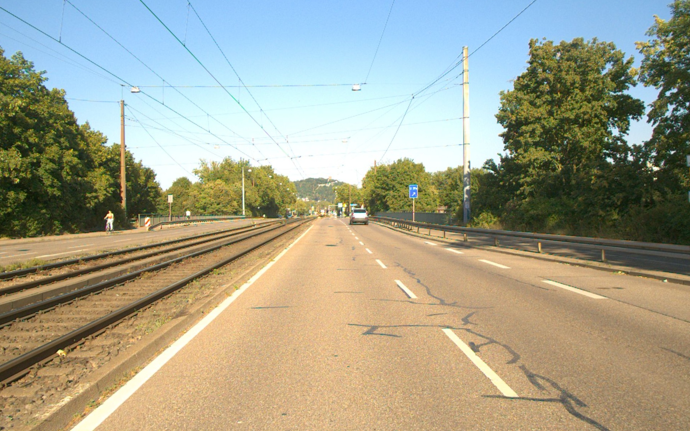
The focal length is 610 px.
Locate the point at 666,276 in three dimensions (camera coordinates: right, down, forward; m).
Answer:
(7.41, 1.34, 14.20)

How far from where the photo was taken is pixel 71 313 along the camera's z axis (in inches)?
370

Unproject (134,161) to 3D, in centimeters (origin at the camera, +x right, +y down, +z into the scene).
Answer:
(-2552, -627, 7454)

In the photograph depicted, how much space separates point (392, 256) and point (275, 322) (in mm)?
12508

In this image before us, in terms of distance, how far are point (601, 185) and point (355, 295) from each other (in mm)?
18600

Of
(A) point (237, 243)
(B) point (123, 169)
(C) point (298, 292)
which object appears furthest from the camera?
(B) point (123, 169)

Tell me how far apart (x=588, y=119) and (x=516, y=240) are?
11.1 m

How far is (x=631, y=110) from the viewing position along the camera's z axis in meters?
32.6

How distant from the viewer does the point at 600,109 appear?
31.3 meters

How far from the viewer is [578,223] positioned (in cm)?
2606

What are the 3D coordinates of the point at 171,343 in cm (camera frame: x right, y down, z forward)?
(-199, 140, 707)

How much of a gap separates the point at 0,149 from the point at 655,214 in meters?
37.3

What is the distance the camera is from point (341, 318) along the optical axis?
884 cm

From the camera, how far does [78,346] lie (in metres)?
6.93

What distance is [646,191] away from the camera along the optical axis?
2376cm

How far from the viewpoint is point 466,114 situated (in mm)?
44727

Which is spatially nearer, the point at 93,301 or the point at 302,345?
the point at 302,345

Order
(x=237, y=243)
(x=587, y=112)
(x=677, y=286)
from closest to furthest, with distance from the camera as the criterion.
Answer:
1. (x=677, y=286)
2. (x=237, y=243)
3. (x=587, y=112)

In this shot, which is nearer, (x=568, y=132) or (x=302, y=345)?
(x=302, y=345)

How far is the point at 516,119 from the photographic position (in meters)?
34.0

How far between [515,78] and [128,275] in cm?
2609

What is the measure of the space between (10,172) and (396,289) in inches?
1338

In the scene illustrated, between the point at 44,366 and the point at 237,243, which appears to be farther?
the point at 237,243
